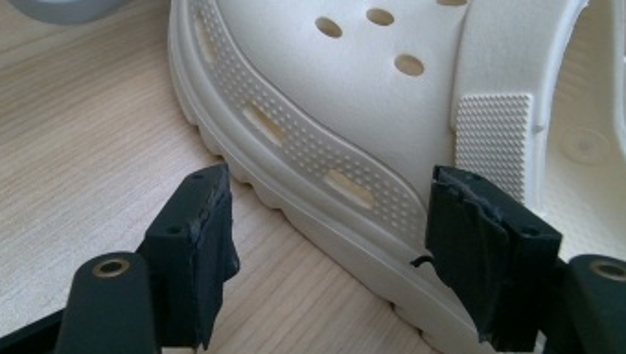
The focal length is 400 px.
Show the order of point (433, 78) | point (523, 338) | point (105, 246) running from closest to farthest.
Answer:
1. point (523, 338)
2. point (433, 78)
3. point (105, 246)

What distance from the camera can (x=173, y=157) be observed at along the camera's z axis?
0.158 metres

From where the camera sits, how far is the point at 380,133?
0.119 m

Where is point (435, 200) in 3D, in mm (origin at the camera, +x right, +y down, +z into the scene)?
(28, 5, 94)

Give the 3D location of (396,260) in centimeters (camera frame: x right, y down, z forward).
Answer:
(2.9, 2.9, 13.8)

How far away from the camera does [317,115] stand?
125mm

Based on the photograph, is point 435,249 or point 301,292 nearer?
point 435,249

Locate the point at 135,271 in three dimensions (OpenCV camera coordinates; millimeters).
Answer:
(-30, 16, 66)

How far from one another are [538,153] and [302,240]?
92 mm

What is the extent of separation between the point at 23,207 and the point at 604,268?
16.4cm

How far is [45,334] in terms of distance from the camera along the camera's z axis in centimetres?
6.2

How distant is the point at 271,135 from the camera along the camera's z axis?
0.459 feet

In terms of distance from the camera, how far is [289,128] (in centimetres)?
13.2

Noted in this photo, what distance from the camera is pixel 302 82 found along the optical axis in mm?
125

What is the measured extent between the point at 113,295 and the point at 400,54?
99 millimetres

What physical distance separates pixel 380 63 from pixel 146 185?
0.315ft

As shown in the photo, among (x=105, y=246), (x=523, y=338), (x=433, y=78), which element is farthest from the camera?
(x=105, y=246)

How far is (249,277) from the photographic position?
0.149 m

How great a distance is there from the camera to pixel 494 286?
0.076 meters

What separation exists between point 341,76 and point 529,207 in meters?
0.062

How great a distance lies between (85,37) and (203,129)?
6.8 centimetres

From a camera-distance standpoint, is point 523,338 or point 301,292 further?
point 301,292

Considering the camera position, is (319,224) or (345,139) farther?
(319,224)
